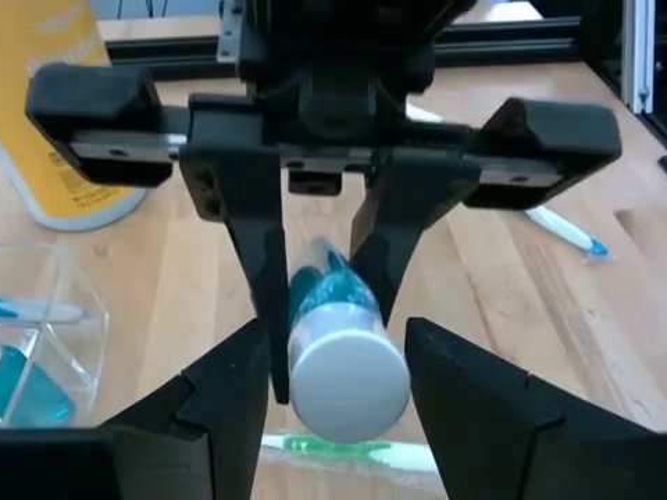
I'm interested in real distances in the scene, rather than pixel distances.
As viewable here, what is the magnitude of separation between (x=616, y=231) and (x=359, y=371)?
14.33 inches

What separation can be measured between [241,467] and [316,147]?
10.2 centimetres

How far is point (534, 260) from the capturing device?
0.355 meters

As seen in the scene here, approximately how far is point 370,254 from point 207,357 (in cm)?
6.9

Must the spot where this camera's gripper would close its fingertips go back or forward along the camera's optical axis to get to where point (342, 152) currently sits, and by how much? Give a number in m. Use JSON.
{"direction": "forward", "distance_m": 0.040}

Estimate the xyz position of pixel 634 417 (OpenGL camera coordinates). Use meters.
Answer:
(0.177, -0.099, -0.279)

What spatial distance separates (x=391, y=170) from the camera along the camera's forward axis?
13.3 cm

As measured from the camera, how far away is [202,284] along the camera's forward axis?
32.9 centimetres

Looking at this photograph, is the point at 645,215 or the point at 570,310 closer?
the point at 570,310

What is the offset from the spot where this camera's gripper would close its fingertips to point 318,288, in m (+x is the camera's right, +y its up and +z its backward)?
(-0.004, 0.010, -0.005)

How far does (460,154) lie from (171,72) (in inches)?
18.09

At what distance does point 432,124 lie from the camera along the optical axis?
0.495 ft

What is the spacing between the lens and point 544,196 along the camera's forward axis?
7.01 inches

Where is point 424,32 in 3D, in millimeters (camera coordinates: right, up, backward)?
(26, 64, -134)

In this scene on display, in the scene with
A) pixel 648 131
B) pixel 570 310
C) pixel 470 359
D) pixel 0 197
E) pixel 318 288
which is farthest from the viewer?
pixel 648 131

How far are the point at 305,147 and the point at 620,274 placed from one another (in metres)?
0.303

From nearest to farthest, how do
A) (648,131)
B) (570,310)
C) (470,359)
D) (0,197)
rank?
1. (470,359)
2. (570,310)
3. (0,197)
4. (648,131)

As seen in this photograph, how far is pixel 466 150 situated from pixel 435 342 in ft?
0.269

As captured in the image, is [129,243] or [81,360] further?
[129,243]

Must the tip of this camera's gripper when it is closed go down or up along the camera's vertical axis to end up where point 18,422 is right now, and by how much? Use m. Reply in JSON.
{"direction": "down", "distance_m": 0.066}

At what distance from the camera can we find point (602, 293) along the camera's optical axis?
337mm

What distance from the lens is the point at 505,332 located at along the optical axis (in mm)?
313

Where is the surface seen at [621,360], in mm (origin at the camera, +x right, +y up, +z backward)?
(184, -71, -303)

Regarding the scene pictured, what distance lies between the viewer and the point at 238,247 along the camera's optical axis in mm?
132

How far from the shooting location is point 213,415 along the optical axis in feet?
0.198

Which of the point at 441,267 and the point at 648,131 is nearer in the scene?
the point at 441,267

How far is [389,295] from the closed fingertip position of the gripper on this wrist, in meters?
0.033
